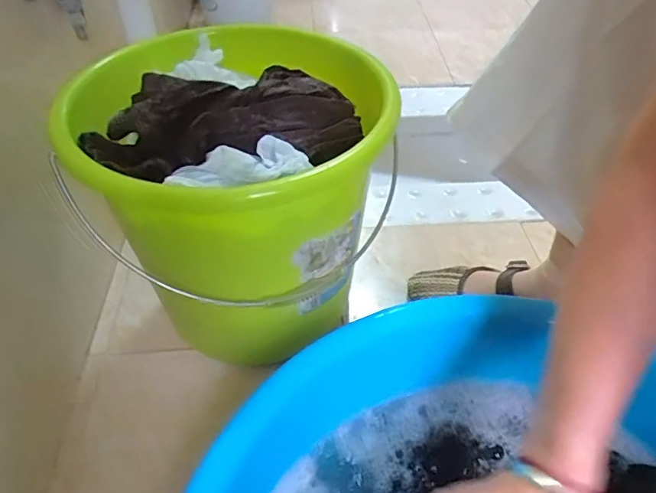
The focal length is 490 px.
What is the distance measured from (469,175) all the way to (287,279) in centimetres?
61.5

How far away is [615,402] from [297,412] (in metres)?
0.238

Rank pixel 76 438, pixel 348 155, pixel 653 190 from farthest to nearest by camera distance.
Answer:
pixel 76 438, pixel 348 155, pixel 653 190

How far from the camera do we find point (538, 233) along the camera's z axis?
745 mm

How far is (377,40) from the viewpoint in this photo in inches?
49.53

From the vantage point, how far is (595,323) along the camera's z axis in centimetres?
30.6

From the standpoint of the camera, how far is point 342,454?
1.483 feet

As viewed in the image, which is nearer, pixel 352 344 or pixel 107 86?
pixel 352 344

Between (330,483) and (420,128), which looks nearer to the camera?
(330,483)

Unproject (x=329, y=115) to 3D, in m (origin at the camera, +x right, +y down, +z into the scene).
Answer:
(0.001, -0.125, 0.472)

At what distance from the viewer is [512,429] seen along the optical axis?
46.4cm

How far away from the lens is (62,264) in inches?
23.64

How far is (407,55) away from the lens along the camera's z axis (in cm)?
132.7

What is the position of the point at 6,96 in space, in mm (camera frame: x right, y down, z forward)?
(-304, -142, 467)

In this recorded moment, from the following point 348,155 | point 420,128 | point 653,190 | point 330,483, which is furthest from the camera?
point 420,128

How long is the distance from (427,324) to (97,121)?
438 millimetres

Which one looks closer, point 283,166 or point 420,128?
point 283,166

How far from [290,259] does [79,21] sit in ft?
1.203

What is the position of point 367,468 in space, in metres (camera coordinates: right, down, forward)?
(0.036, 0.200, 0.446)

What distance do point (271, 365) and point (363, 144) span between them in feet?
1.022

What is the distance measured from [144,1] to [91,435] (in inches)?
22.64

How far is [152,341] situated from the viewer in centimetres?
62.4

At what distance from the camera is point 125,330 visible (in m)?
0.637
